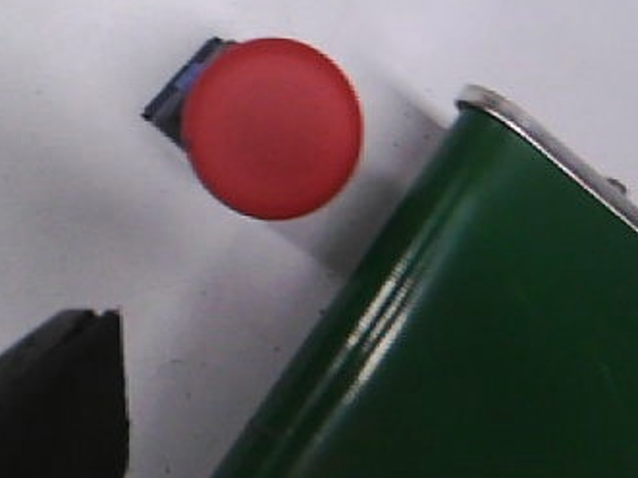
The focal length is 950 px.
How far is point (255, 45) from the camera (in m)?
0.199
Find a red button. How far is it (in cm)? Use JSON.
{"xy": [272, 110], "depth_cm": 19.9}
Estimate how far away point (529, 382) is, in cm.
22.9
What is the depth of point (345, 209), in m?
0.279
